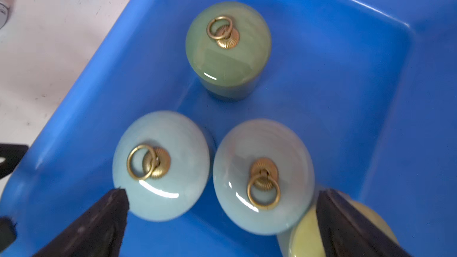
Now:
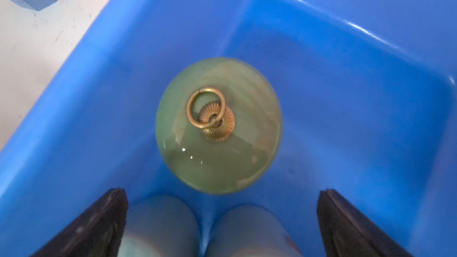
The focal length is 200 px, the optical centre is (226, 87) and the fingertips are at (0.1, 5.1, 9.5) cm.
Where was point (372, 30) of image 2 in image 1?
out of view
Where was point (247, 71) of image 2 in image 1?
[247, 8]
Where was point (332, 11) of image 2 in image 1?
out of view
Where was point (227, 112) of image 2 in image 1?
[234, 30]
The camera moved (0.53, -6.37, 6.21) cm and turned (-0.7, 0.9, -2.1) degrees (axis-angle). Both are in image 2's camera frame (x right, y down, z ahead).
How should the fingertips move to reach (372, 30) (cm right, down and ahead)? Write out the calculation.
Match in image 1: out of view, so can't triangulate
Depth ≈ 22.0 cm
Right of the camera ≈ 16.2 cm
Down from the camera ≈ -5.9 cm
From the fingertips = (right, down, depth) − fingertips = (16.2, -5.9, 22.0) − (0.1, 5.1, 9.5) = (16.1, -11.0, 12.5) cm
Would the fingertips close on that exact spot? no
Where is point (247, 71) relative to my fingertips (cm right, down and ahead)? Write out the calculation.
Match in image 1: (247, 8)
Lens distortion: small, but non-square pixels can throw off triangulation
Depth ≈ 13.1 cm
Right of the camera = (x − centre x) × depth / focal length = (247 − 226) × 13.1 / 200 = 1.4 cm
Down from the camera = (y − centre y) × depth / focal length = (71 − 87) × 13.1 / 200 = -1.0 cm
From the fingertips = (right, down, depth) − fingertips = (1.4, -1.0, 13.1) − (0.1, 5.1, 9.5) = (1.3, -6.1, 3.6) cm
Would the fingertips close on that exact spot? no
